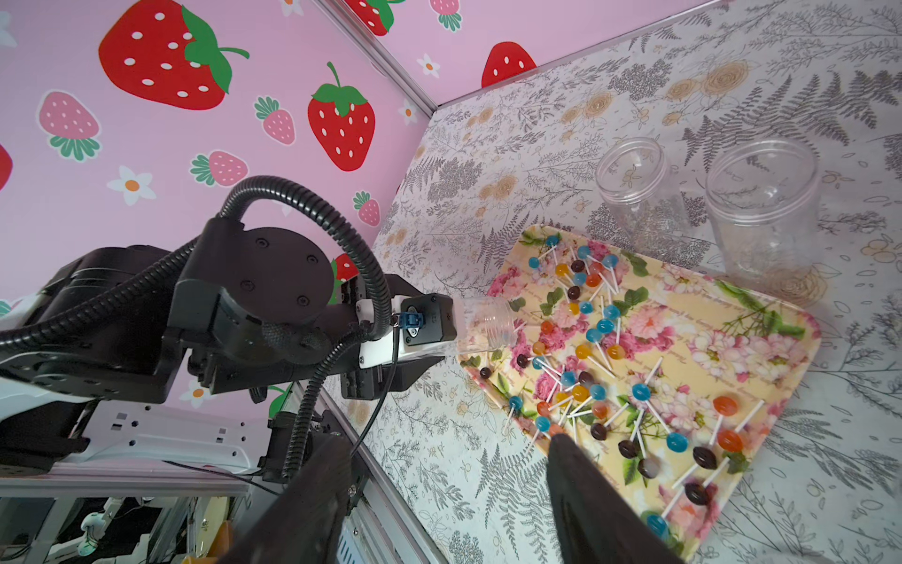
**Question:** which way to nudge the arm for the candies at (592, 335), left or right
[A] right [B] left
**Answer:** A

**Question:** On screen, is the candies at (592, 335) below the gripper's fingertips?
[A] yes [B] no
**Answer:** B

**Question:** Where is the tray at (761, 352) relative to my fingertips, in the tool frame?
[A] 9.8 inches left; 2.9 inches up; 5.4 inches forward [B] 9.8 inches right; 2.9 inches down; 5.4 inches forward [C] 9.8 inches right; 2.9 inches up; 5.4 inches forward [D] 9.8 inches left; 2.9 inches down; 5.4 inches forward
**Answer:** B

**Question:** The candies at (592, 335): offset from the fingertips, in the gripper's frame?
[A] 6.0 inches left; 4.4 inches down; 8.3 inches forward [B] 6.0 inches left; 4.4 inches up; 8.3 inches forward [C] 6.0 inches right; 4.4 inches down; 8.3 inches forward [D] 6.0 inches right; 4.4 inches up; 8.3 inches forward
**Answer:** C

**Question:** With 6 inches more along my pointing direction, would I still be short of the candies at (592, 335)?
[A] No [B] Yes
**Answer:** B

